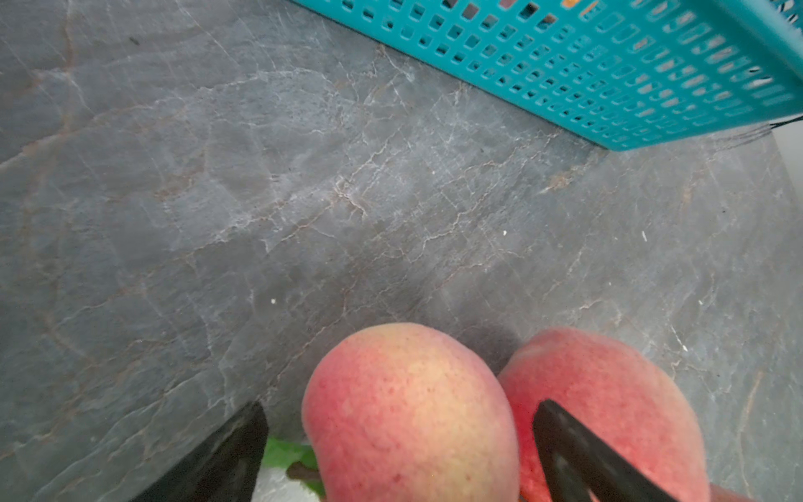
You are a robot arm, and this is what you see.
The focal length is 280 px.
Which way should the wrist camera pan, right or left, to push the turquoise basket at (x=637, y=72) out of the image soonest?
left
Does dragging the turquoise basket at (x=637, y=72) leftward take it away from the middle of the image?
no
